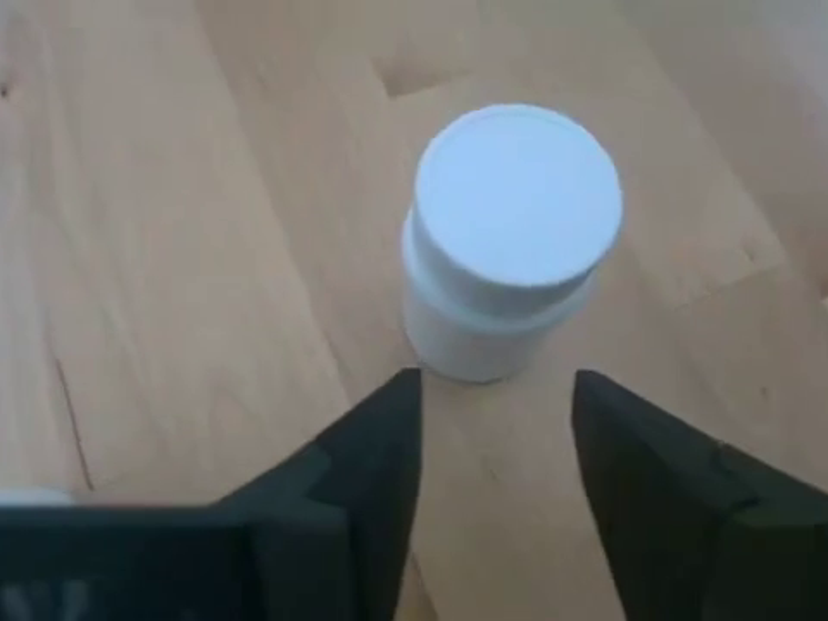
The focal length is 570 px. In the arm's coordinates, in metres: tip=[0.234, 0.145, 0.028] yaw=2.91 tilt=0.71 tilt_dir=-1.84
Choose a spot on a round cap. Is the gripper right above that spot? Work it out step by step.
Round cap: pixel (520, 187)
Going straight down, the gripper lands at: (482, 437)
Offset right in the image: about 0.001 m
Offset up in the image: about 0.032 m
Image right, in the arm's axes = (cos(yaw), sin(yaw)) = (cos(2.91), sin(2.91)) = (-0.973, 0.230)
Image up, in the arm's axes = (-sin(yaw), cos(yaw)) = (-0.230, -0.973)
Move = offset right * image right + offset up * image up = 0.001 * (-0.973, 0.230) + 0.032 * (-0.230, -0.973) = (-0.008, -0.031) m
Target = tip + move = (0.234, 0.145) + (-0.008, -0.031) = (0.226, 0.114) m
Length of the move = sqrt((-0.008)^2 + (-0.031)^2) = 0.032 m
Lined up (within 0.02 m)? 0.032 >= 0.02, so no
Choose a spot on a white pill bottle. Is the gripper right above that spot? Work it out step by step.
White pill bottle: pixel (511, 226)
Going straight down, the gripper lands at: (482, 437)
Offset right in the image: about -0.002 m
Offset up in the image: about 0.024 m
Image right, in the arm's axes = (cos(yaw), sin(yaw)) = (cos(2.91), sin(2.91)) = (-0.973, 0.230)
Image up, in the arm's axes = (-sin(yaw), cos(yaw)) = (-0.230, -0.973)
Move = offset right * image right + offset up * image up = -0.002 * (-0.973, 0.230) + 0.024 * (-0.230, -0.973) = (-0.004, -0.024) m
Target = tip + move = (0.234, 0.145) + (-0.004, -0.024) = (0.230, 0.121) m
Length of the move = sqrt((-0.004)^2 + (-0.024)^2) = 0.024 m
Lined up (within 0.02 m)? 0.024 >= 0.02, so no
